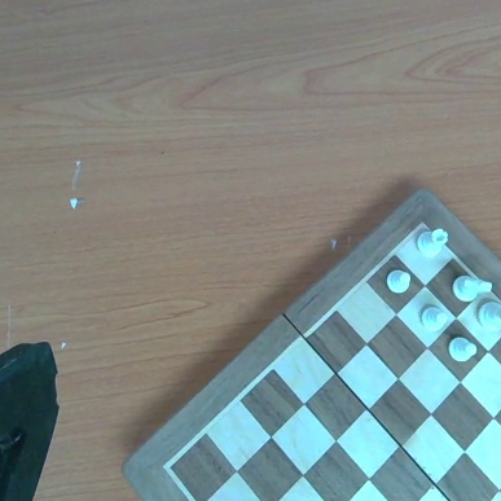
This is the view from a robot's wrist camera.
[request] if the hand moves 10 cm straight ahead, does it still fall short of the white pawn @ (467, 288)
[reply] yes
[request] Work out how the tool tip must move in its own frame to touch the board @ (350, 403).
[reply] 4.1 cm right, then 19.6 cm down, then 17.4 cm forward
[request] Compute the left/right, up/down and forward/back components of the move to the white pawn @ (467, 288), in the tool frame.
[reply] 12.5 cm right, then 13.8 cm down, then 22.3 cm forward
